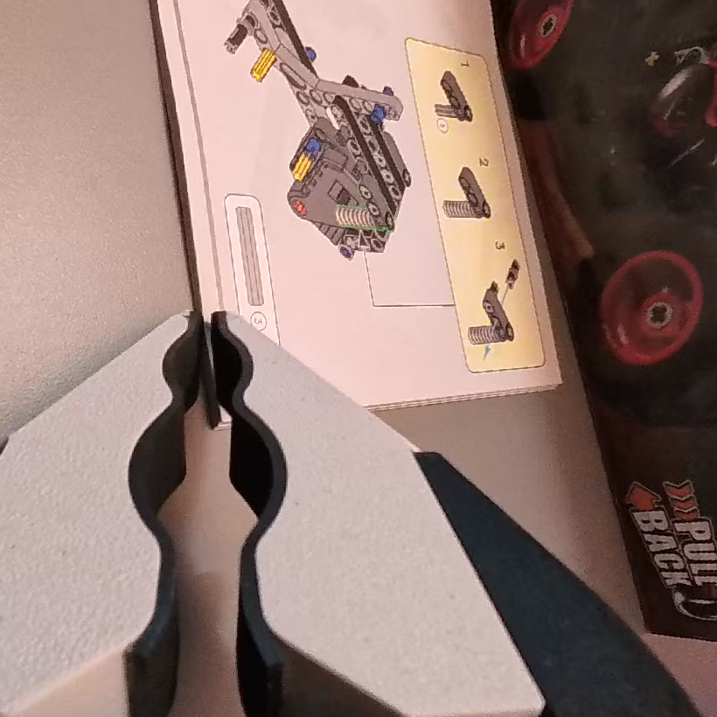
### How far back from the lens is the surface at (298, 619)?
approximately 7 centimeters

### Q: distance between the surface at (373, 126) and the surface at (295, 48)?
approximately 3 centimeters

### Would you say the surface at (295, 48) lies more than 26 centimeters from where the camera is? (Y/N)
N

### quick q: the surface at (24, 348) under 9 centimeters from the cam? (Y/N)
N

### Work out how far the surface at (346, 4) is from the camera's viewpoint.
approximately 21 centimeters

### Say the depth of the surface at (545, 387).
approximately 23 centimeters

